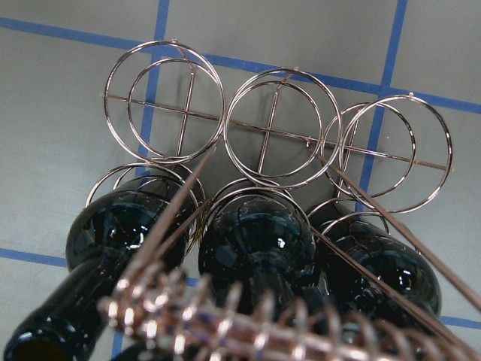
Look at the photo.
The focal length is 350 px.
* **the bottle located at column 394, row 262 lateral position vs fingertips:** right: 0.079m
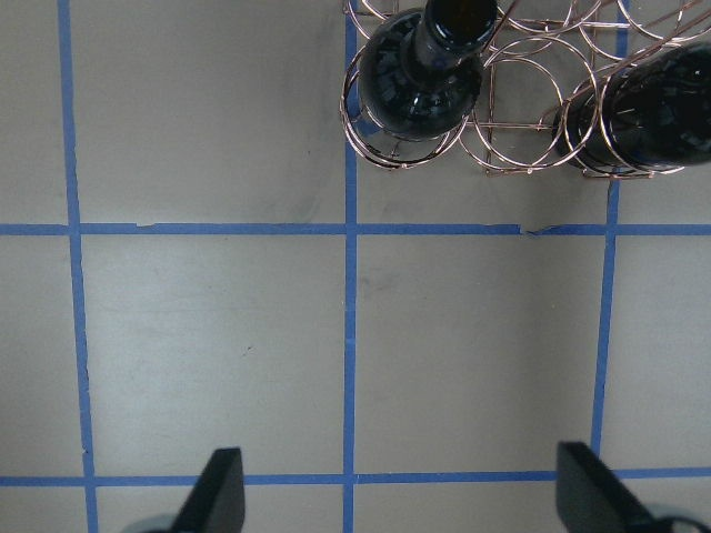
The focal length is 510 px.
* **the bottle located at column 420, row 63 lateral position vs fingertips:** right: 0.018m
